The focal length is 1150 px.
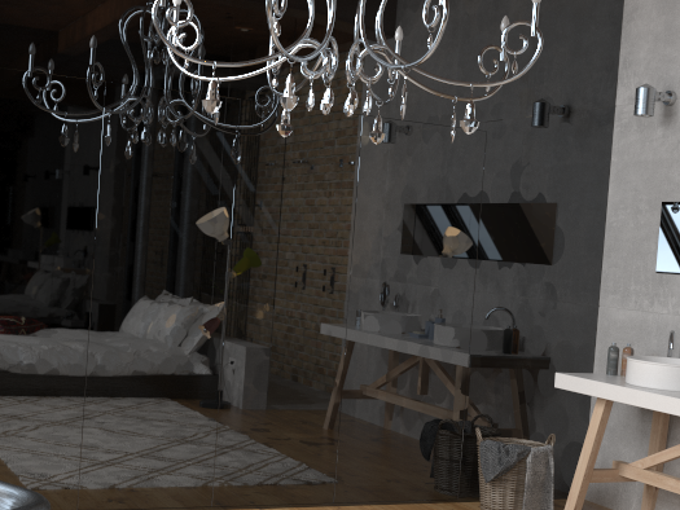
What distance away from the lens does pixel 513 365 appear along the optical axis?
6.29 metres

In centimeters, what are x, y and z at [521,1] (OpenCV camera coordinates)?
(97, -135, 623)

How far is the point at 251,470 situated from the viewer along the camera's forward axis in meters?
5.64

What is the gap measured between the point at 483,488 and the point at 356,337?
3.44ft

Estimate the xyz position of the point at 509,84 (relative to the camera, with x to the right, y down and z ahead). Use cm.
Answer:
(91, -91, 622)

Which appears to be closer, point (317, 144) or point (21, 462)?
point (21, 462)

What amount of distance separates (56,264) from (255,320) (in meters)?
1.01

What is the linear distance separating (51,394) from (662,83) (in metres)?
3.55

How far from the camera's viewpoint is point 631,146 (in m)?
6.38

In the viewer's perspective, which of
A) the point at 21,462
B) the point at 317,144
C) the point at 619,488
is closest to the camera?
the point at 21,462

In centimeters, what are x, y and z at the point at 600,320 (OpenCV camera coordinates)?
(147, 37, 651)

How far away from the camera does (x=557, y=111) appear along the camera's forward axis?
20.9 feet

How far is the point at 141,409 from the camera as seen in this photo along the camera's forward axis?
212 inches

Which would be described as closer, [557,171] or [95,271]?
[95,271]

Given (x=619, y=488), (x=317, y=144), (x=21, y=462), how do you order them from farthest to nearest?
(x=619, y=488), (x=317, y=144), (x=21, y=462)

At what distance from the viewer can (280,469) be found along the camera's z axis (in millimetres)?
5704

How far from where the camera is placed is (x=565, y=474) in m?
6.48

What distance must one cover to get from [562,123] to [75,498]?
327 cm

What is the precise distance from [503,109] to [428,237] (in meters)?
0.82

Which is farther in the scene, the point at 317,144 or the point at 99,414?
the point at 317,144

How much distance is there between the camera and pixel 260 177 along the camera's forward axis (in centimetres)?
560

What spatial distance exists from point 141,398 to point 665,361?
2.61 m

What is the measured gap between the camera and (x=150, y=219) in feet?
17.6
